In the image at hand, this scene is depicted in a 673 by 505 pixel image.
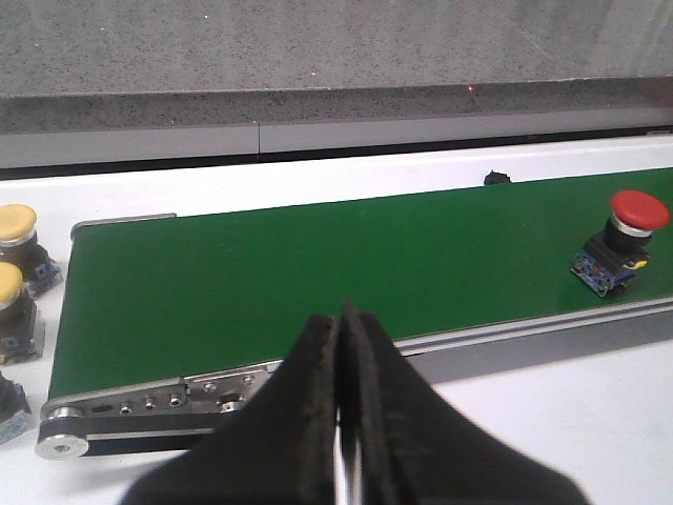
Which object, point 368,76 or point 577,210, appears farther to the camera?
point 368,76

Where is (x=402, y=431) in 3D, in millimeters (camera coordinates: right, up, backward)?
(8, -25, -65)

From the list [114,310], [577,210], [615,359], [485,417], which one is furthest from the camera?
[577,210]

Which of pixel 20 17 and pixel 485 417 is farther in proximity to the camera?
pixel 20 17

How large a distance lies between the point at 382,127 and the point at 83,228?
1.134ft

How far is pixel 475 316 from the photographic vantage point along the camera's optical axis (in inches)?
14.58

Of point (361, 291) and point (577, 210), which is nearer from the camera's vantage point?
point (361, 291)

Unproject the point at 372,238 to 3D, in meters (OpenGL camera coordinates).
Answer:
(0.029, -0.007, -0.420)

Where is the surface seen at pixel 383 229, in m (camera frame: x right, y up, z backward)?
(0.038, -0.001, -0.429)

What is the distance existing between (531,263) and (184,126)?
0.367 metres

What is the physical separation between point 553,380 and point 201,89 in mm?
416

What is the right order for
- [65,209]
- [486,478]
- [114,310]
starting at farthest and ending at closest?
[65,209], [114,310], [486,478]

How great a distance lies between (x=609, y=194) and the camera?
1.588 feet

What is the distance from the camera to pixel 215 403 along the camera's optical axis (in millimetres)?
330

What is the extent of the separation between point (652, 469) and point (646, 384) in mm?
73

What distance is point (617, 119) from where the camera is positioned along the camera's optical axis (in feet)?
2.283

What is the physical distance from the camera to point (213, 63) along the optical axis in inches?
21.95

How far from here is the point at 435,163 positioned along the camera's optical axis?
0.621 m

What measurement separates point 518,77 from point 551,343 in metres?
0.322

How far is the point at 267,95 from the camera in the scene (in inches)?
21.10

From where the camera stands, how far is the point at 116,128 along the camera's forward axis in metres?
0.527

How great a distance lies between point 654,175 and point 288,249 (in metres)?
0.372

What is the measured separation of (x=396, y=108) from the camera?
59.2 centimetres
